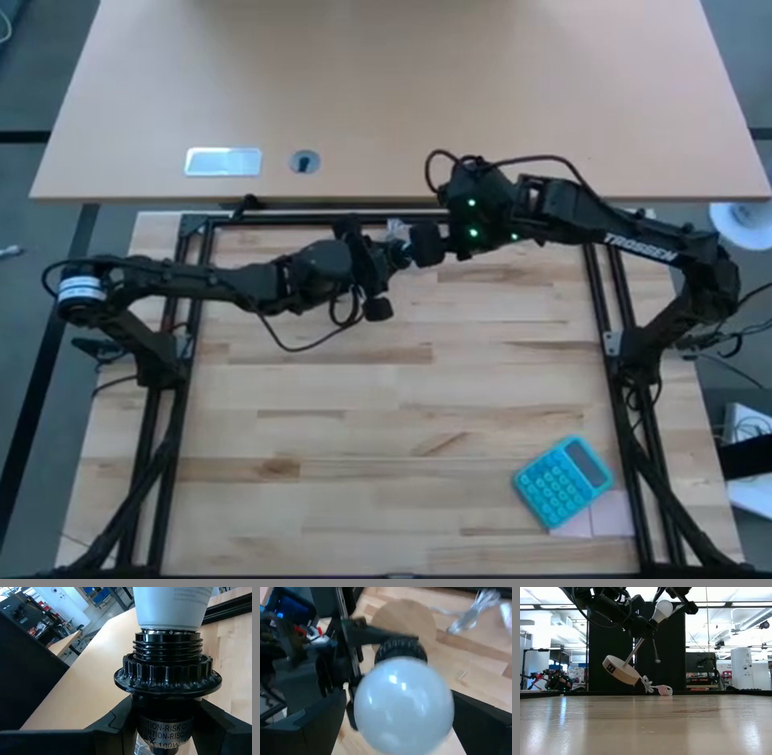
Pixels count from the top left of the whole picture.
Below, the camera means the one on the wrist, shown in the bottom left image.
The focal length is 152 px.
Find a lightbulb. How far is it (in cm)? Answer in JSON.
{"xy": [171, 605], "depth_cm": 6.4}
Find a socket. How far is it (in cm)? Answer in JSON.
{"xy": [167, 678], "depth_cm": 6.6}
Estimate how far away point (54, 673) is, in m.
1.002
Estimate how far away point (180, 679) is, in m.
0.067
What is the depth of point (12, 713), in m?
0.853
